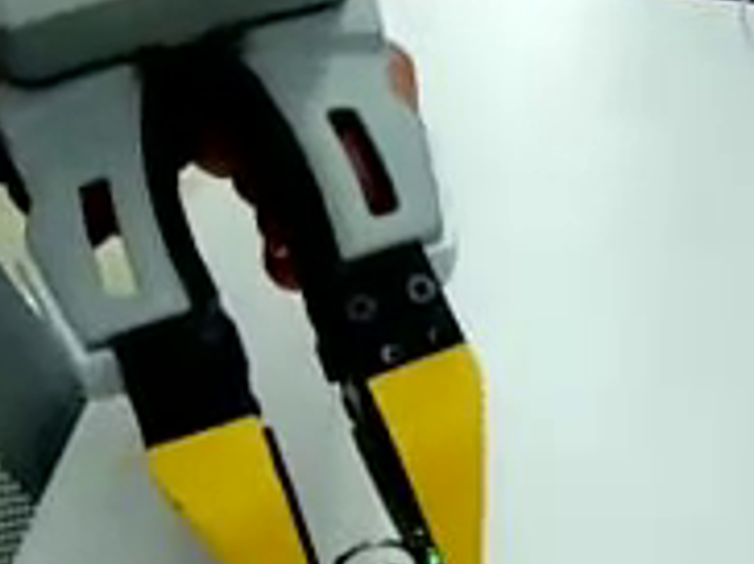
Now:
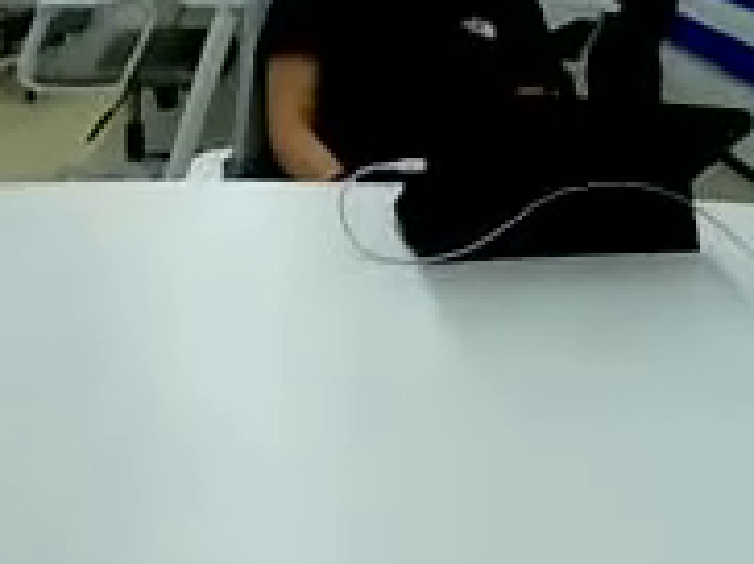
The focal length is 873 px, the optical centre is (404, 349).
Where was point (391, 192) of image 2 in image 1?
out of view
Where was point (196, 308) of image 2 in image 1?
[617, 85]
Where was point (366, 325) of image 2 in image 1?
out of view
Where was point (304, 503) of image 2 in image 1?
[751, 245]
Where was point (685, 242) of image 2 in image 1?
out of view
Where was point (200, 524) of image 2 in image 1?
[664, 251]
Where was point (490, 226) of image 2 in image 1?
out of view
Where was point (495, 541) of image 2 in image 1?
out of view
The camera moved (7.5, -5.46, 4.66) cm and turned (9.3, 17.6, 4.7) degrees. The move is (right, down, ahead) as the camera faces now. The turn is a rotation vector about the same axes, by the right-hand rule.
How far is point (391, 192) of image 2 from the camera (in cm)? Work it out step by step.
Same point in image 1: out of view, so can't triangulate
Depth ≈ 65.6 cm
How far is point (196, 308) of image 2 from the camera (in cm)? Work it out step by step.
Same point in image 1: (617, 85)
Lens distortion: too large to triangulate
Depth ≈ 47.6 cm
